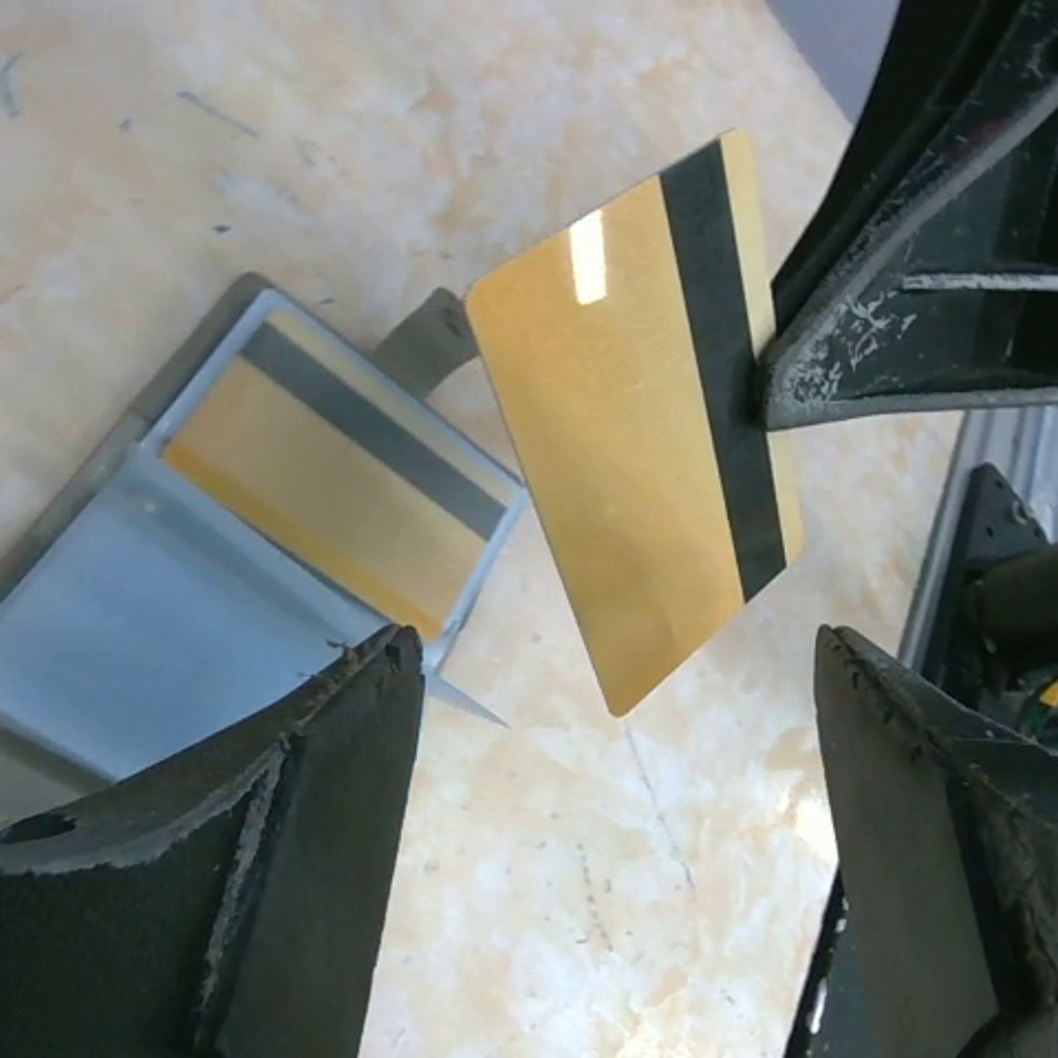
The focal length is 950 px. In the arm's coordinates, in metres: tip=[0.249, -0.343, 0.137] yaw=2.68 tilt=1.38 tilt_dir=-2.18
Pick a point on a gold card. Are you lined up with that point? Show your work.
Gold card: pixel (622, 320)
Where the gripper would land if it went straight down: (591, 662)
Error right in the image ≈ -0.019 m (measured parallel to the ground, though from here the point appears right of the landing spot)
Error up in the image ≈ 0.038 m
Image right, in the arm's axes = (cos(yaw), sin(yaw)) = (cos(2.68), sin(2.68)) = (-0.895, 0.445)
Image up, in the arm's axes = (-sin(yaw), cos(yaw)) = (-0.445, -0.895)
Move = error right · image right + error up · image up = -0.019 · (-0.895, 0.445) + 0.038 · (-0.445, -0.895) = (0.000, -0.042) m
Target = tip + move = (0.249, -0.343) + (0.000, -0.042) = (0.249, -0.385) m
Distance to move = √(0.000² + (-0.042)²) = 0.042 m
Lined up (within 0.02 m)? 0.042 ≥ 0.02, so no
